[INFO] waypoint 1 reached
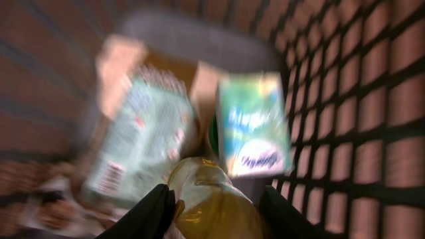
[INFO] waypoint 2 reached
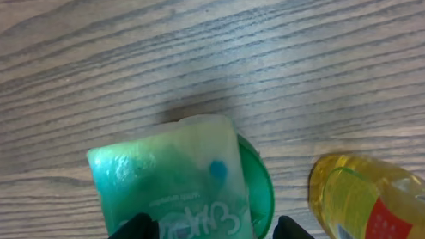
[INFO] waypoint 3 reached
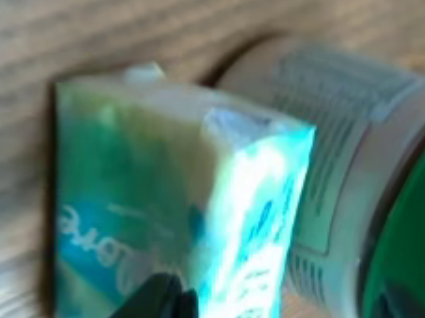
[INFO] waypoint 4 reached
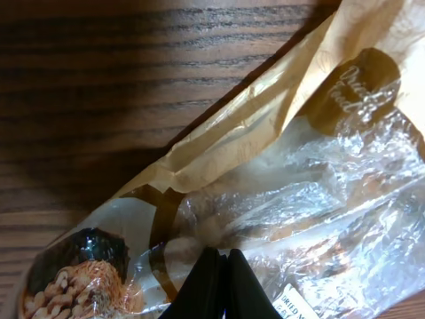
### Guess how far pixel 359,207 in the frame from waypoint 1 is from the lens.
13.4 cm

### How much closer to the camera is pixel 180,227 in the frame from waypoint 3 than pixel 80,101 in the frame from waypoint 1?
12.0 cm

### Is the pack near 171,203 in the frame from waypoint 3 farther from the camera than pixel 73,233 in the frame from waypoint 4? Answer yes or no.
yes

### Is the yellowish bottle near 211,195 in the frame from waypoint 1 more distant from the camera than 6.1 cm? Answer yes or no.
yes

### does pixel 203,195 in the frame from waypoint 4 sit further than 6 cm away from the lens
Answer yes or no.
yes

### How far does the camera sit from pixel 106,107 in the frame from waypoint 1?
22.5 cm

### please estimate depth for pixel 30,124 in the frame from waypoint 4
8.6 cm

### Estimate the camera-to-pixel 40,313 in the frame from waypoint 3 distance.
15.7 cm

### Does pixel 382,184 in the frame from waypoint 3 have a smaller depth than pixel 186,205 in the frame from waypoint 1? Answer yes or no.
no

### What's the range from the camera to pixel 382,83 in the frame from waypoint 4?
9.0 cm

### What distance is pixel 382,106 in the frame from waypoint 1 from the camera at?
13.9 cm

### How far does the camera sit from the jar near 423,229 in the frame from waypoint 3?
12.0 cm

